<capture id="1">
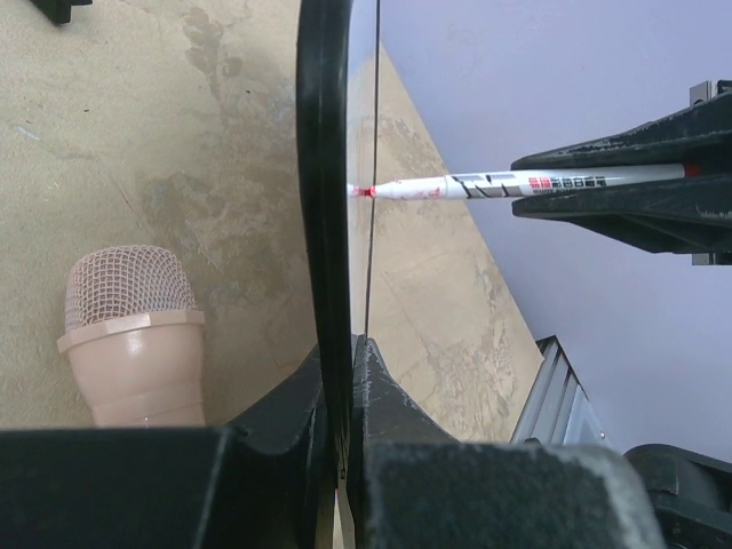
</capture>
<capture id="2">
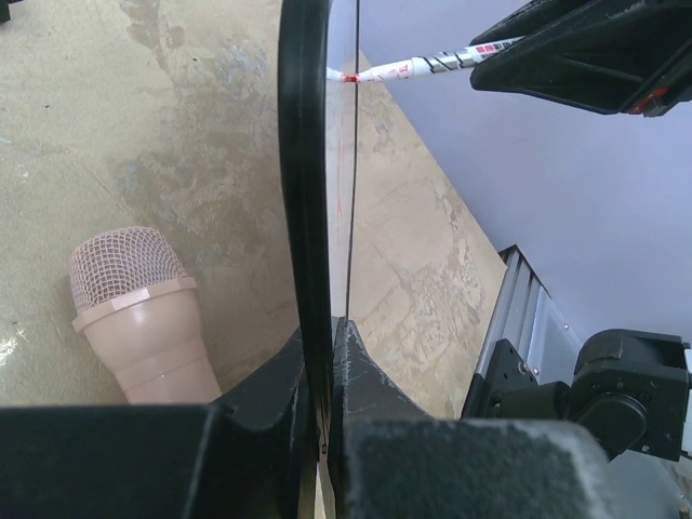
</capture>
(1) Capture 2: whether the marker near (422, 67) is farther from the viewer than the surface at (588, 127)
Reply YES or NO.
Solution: NO
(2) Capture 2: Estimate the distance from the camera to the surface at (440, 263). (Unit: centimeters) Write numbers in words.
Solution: forty-four centimetres
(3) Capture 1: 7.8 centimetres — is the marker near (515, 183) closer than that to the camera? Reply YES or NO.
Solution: NO
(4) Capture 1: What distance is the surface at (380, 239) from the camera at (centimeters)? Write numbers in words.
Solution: thirty-seven centimetres
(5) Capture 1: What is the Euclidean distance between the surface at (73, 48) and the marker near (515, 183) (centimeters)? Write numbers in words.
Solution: twenty-three centimetres
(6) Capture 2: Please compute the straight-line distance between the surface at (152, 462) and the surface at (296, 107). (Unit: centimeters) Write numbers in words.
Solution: five centimetres
